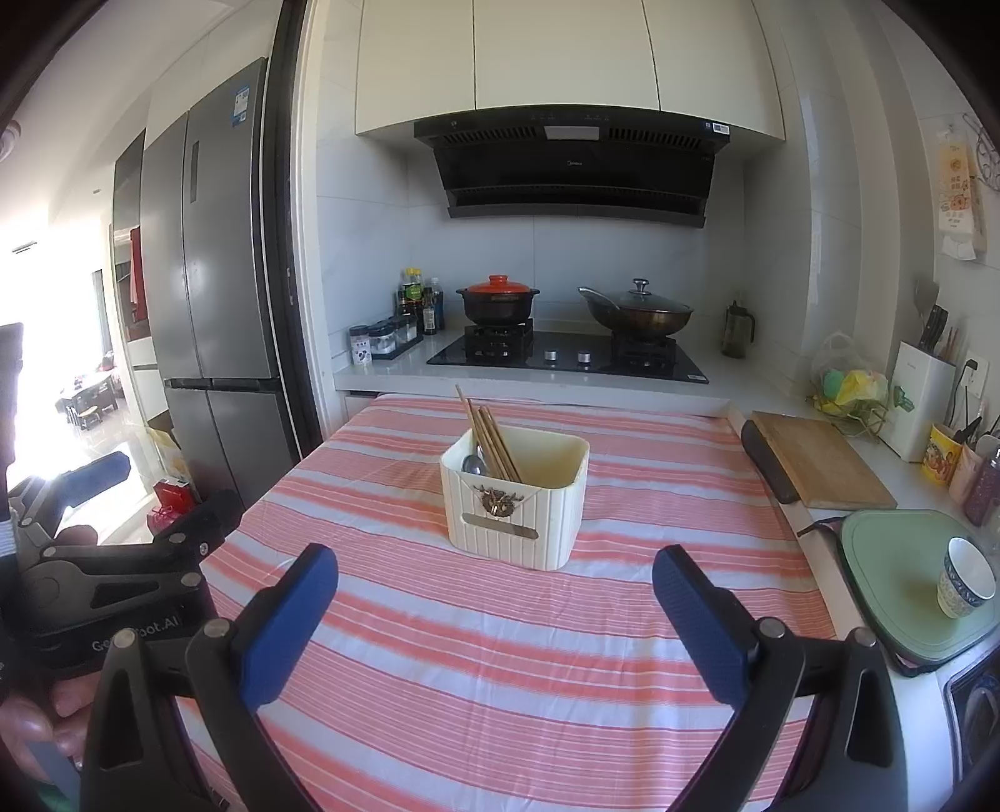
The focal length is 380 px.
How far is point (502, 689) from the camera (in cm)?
30.1
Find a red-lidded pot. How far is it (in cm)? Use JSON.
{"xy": [494, 303], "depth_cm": 105.0}
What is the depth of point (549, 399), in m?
0.875
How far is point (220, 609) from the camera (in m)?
0.355
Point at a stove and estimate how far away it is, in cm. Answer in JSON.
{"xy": [519, 345], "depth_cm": 109.1}
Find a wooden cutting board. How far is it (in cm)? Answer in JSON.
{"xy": [804, 438], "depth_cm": 54.9}
